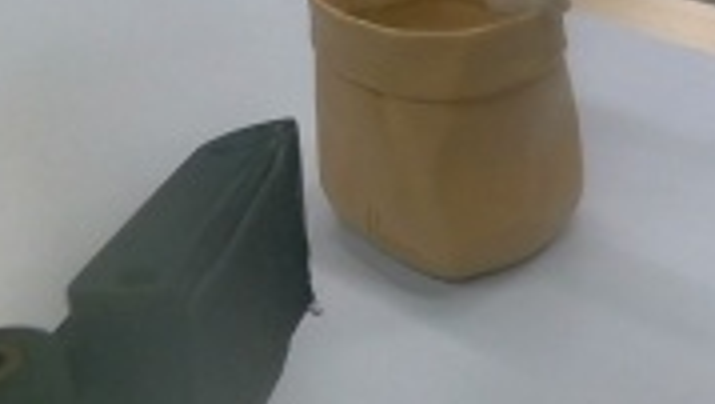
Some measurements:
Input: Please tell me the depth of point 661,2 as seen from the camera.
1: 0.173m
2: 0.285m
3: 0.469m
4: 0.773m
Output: 3
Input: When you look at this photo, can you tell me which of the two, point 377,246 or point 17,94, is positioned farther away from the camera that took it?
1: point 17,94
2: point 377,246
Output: 1
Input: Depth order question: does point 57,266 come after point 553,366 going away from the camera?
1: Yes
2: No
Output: 1
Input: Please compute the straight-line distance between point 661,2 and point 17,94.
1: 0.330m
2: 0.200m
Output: 1
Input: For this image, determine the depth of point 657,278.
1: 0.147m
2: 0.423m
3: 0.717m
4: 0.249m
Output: 4
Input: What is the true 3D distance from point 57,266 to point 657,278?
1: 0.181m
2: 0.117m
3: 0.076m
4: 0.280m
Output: 1
